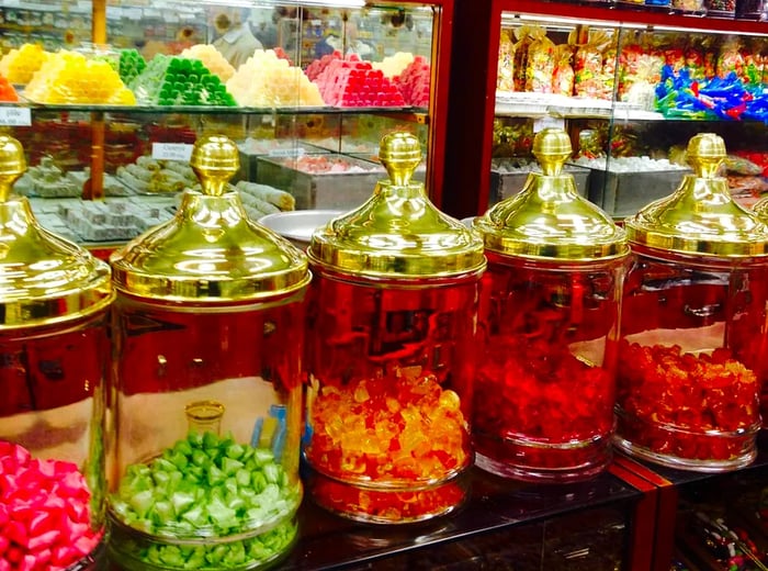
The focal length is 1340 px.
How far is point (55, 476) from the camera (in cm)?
112.4
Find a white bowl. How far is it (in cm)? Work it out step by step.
Location: (298, 224)
Opposite edges: (259, 223), (342, 213)
Size in the image = sqrt((342 - 259)**2 + (223 - 213)**2) = 84 px
Actual size ~ 9.9 cm
Depth = focal length * actual size / size in the image = 1340 * 9.9 / 84 = 157.9 cm
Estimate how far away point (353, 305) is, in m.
1.251
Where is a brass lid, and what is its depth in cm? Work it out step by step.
Location: (211, 245)
Opposite edges: (110, 260), (298, 249)
Size in the image = sqrt((298 - 110)**2 + (260 - 249)**2) = 188 px
Actual size ~ 16.3 cm
Depth = focal length * actual size / size in the image = 1340 * 16.3 / 188 = 116.2 cm
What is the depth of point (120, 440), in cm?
119.2
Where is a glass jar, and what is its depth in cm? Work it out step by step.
Location: (207, 383)
Opposite edges: (198, 568), (217, 136)
Size in the image = sqrt((217 - 198)**2 + (568 - 136)**2) = 432 px
Actual size ~ 37.7 cm
Depth = focal length * actual size / size in the image = 1340 * 37.7 / 432 = 116.9 cm
